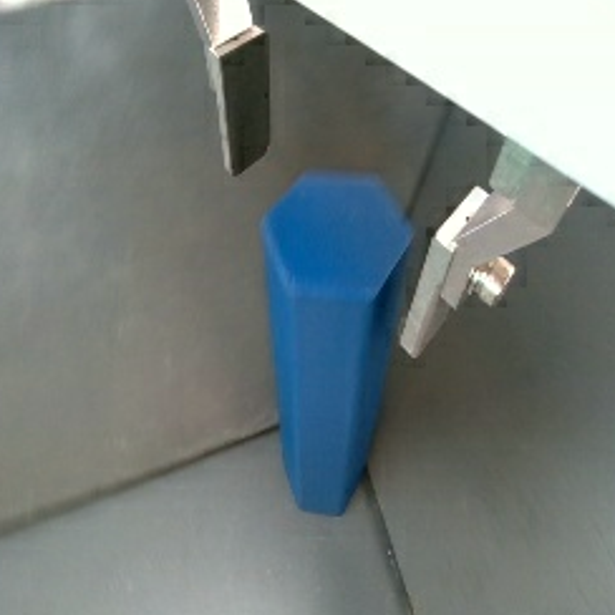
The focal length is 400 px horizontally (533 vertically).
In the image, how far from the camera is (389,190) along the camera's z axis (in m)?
0.254

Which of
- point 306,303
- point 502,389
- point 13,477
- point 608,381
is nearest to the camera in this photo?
point 306,303

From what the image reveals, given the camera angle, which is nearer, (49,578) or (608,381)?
(608,381)

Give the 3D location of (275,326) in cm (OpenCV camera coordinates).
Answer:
(-1.2, 0.6, 15.3)

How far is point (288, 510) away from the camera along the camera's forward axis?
0.235m

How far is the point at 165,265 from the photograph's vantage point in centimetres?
22.8

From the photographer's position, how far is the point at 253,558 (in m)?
0.222

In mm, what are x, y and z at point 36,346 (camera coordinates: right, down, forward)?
(-153, 17, 216)

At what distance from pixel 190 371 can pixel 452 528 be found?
0.158 meters

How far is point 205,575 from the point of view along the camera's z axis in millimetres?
217

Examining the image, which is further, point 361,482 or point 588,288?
point 361,482

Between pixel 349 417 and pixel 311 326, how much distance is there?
0.155 feet

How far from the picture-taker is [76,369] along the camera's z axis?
0.728 feet

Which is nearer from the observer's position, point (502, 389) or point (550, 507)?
point (550, 507)

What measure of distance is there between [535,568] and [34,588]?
10.10 inches

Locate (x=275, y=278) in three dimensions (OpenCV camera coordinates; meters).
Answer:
(-0.010, -0.007, 0.130)

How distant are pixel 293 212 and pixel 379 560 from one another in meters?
0.164

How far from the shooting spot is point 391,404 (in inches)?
9.32

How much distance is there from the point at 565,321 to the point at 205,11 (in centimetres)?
18.1

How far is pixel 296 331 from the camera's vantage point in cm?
13.2

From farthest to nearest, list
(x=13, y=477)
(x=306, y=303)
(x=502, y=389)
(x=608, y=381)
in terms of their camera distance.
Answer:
(x=13, y=477)
(x=502, y=389)
(x=608, y=381)
(x=306, y=303)

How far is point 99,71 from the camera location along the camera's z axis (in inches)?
8.30

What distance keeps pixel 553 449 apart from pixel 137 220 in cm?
22.8
